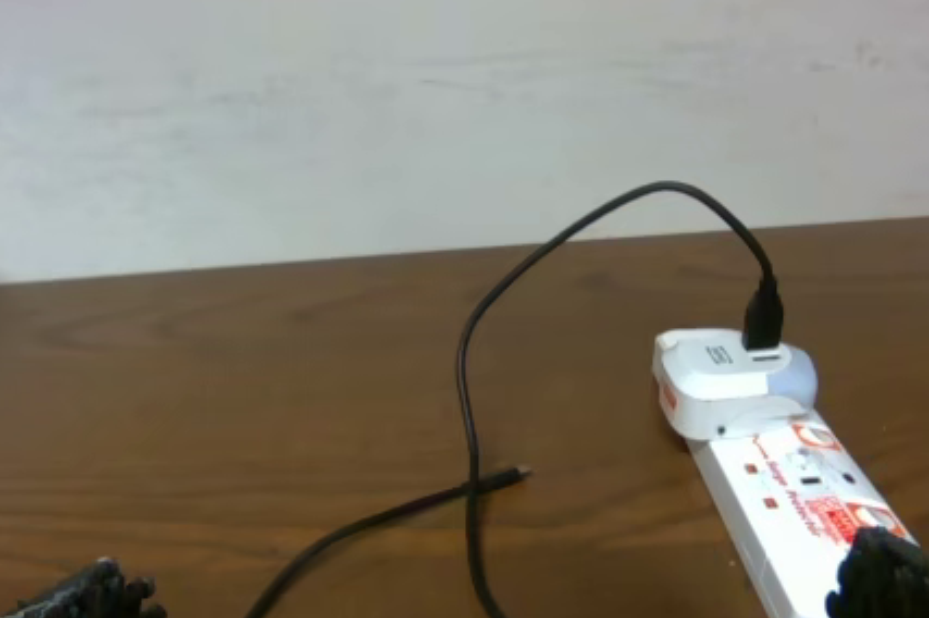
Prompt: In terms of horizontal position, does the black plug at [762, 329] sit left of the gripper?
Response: No.

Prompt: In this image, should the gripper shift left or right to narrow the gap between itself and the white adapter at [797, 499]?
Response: Right.

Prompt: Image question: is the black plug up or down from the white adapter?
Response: Up.

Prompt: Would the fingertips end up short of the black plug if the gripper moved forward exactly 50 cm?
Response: No.

